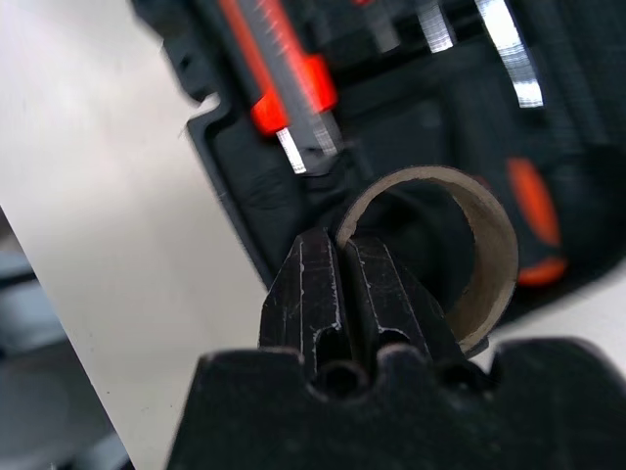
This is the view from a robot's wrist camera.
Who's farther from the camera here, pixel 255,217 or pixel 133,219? pixel 133,219
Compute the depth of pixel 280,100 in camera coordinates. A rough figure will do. approx. 14cm
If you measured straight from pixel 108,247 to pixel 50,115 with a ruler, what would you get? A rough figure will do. approx. 6cm
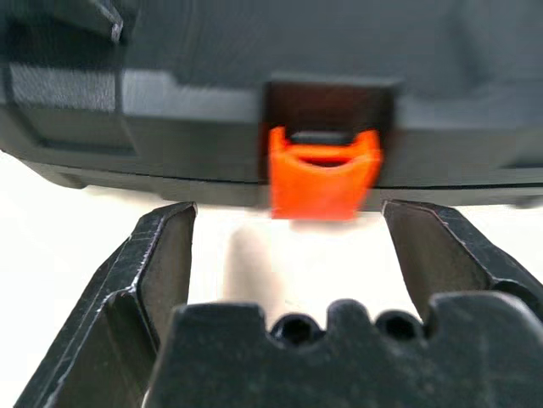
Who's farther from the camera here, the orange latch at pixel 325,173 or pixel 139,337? the orange latch at pixel 325,173
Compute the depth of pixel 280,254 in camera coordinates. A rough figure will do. approx. 14cm
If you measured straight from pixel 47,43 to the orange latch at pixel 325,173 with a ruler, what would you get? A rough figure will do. approx. 9cm
